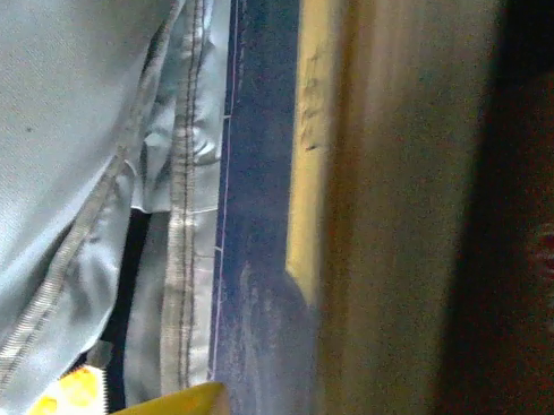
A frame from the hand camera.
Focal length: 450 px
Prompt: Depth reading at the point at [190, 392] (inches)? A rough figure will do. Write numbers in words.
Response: three inches

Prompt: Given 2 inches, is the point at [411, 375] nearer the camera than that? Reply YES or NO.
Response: NO

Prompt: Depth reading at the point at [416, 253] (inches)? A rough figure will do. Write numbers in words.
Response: two inches

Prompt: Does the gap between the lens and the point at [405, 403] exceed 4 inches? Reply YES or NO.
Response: NO

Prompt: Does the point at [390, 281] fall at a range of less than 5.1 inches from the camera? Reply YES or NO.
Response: YES

